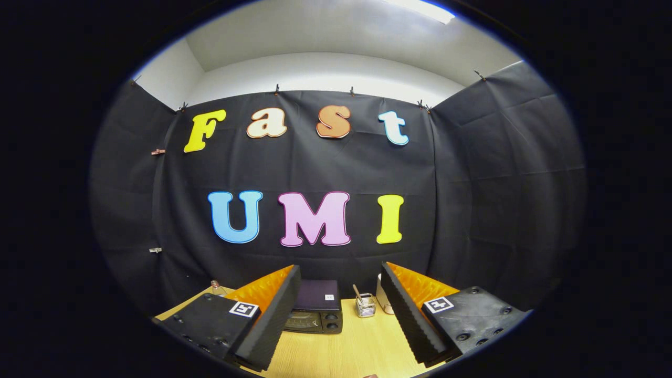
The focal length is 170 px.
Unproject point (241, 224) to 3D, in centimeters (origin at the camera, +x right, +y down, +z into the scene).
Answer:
(-61.1, 22.9, 89.8)

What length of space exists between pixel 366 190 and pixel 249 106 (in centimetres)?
120.0

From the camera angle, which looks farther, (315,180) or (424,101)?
(424,101)

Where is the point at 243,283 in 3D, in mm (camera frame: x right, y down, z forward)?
(-640, 695, 812)

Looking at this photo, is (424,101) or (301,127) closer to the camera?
(301,127)

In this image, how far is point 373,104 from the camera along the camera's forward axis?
1348 millimetres

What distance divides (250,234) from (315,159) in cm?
69.5

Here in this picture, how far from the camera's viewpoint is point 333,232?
1.017 meters

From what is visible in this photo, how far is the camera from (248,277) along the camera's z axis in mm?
833

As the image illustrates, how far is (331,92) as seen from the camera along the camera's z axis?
1.255 metres

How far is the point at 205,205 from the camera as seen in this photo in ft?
2.780

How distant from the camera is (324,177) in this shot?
1.079 m

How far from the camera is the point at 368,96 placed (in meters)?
1.364

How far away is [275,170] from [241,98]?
34.39 inches

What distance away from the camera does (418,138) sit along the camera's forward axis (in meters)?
1.385

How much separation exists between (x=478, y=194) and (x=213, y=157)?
1978 mm

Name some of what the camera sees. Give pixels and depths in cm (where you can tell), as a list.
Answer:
- toaster oven [315, 314]: 42.2 cm
- small jar [365, 305]
- desk [352, 352]
